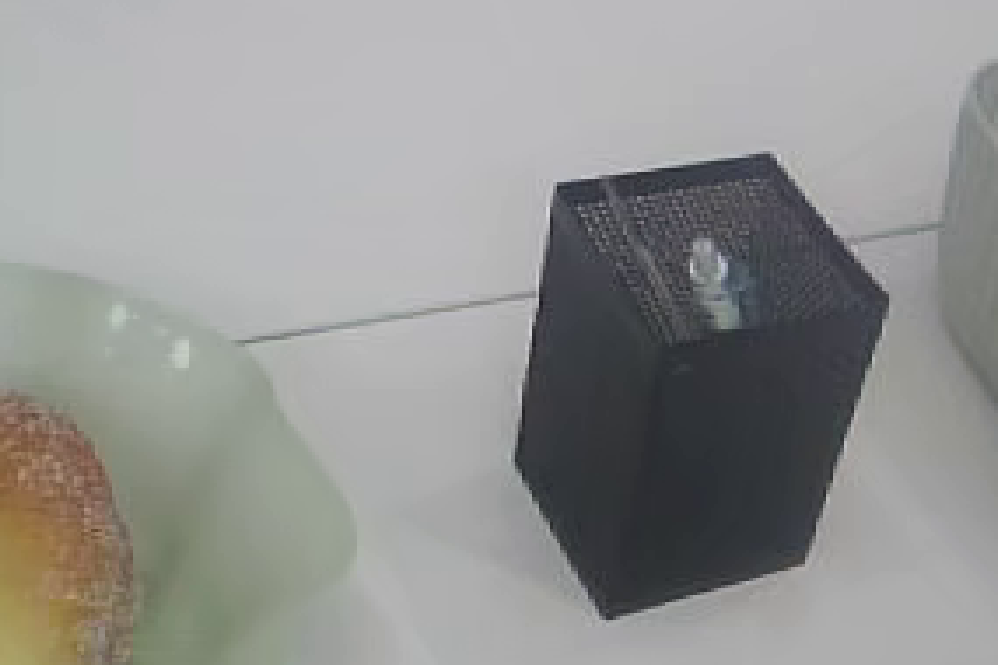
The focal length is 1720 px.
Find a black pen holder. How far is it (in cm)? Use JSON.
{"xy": [688, 390], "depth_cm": 44.8}
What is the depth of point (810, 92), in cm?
74.4
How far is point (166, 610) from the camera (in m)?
0.467
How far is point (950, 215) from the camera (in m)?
0.608
